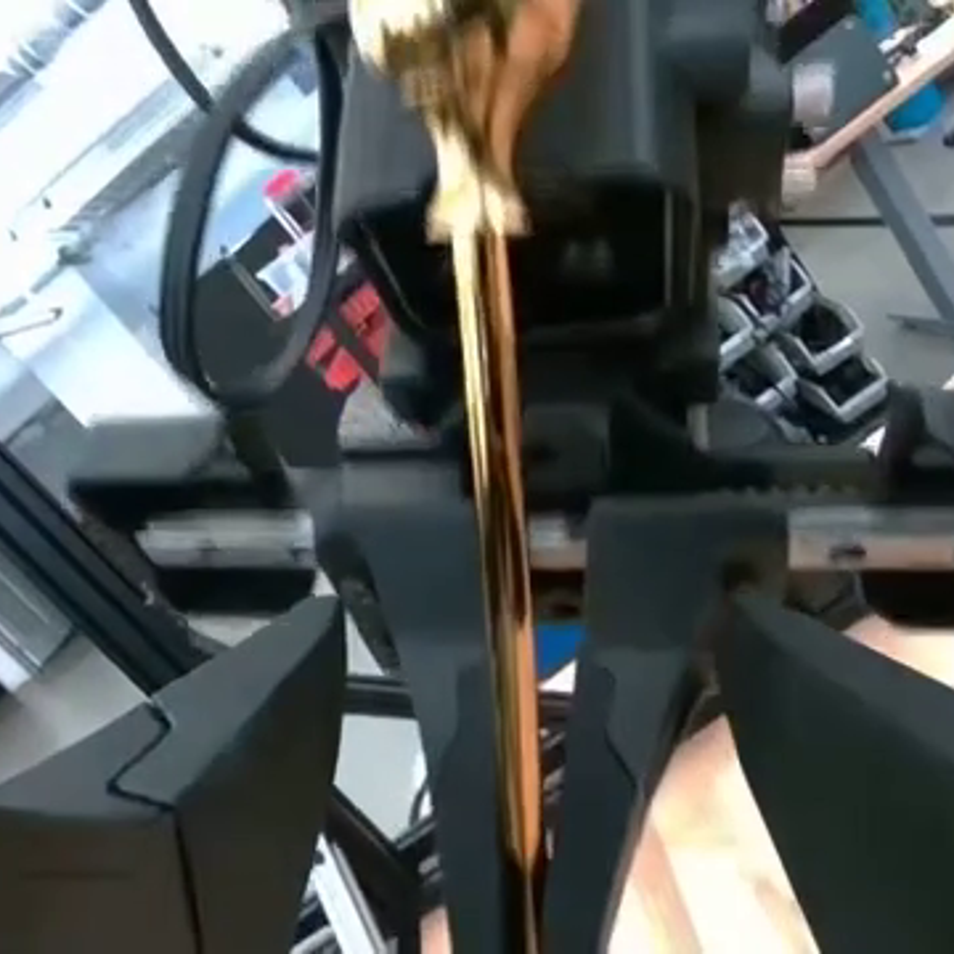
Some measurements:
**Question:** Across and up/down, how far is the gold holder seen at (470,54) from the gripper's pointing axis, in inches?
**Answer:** Go 0.3 in left and 2.7 in up.

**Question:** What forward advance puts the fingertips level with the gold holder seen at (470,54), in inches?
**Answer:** Around 0.8 in forward.

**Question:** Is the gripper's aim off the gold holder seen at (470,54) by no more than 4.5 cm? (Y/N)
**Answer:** N

